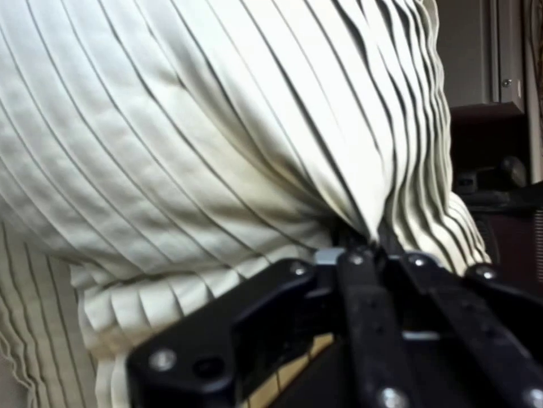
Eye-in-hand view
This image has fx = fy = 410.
distance from camera to the point at x=219, y=334 - 9.3 cm.
the point at x=390, y=358 z distance from camera - 7.7 cm.
Distance (the point at x=330, y=378, the point at x=324, y=365) - 0.4 cm.
the point at x=259, y=307 camera range - 10.3 cm.
distance between the point at x=259, y=307 and the point at x=390, y=358 - 3.6 cm.
the point at x=324, y=365 z distance from camera - 8.7 cm.
depth gap the point at x=386, y=299 vs the point at x=395, y=388 - 3.0 cm.
